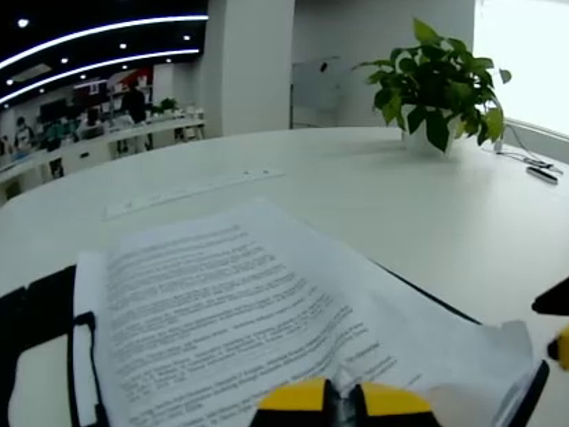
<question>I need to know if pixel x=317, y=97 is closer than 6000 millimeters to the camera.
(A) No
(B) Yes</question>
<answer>B</answer>
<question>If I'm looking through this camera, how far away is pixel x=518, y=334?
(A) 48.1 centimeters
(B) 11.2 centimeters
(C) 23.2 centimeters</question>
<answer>B</answer>
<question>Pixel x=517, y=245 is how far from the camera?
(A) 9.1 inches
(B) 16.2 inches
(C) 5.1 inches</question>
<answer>A</answer>
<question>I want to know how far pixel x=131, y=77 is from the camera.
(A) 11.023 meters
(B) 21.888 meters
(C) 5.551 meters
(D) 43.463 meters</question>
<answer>C</answer>
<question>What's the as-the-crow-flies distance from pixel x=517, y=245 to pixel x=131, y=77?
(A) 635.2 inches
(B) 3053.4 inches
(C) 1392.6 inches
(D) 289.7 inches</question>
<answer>D</answer>
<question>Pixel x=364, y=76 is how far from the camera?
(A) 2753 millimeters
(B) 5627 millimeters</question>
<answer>A</answer>
